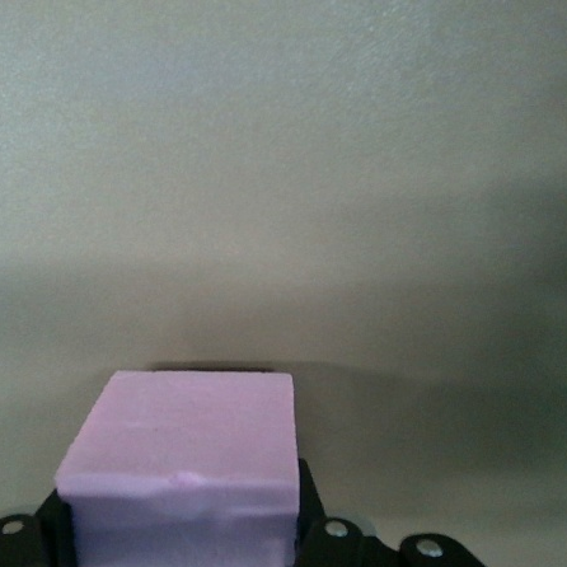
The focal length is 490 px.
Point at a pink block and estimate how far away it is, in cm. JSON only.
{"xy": [177, 476], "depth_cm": 11.9}
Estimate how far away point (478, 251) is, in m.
0.17
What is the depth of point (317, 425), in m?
0.19
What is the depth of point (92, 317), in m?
0.18
